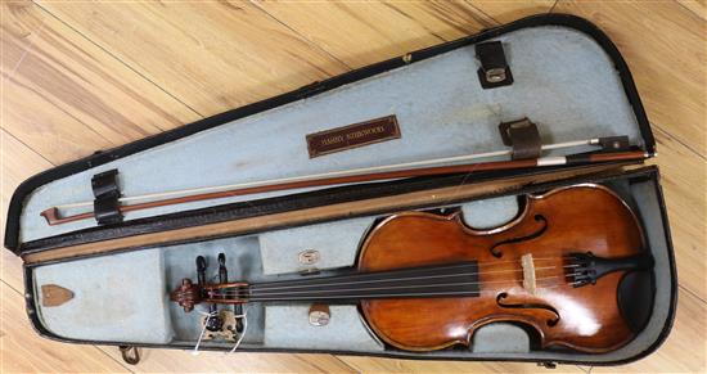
[INFO] the violin case at (340,220) range from camera: 88.9 cm
[INFO] viewer distance to the bow stick: 87.3 cm
[INFO] pixel (401,178) distance from lens: 86.5 cm
[INFO] viewer distance to the violin: 87.8 cm
[INFO] depth of pixel (391,21): 97.4 cm
[INFO] pixel (13,95) depth (from camera): 102.1 cm
[INFO] depth reading for pixel (201,202): 90.6 cm
[INFO] true distance the violin case at (340,220) to the bow stick at (354,179): 5.6 cm
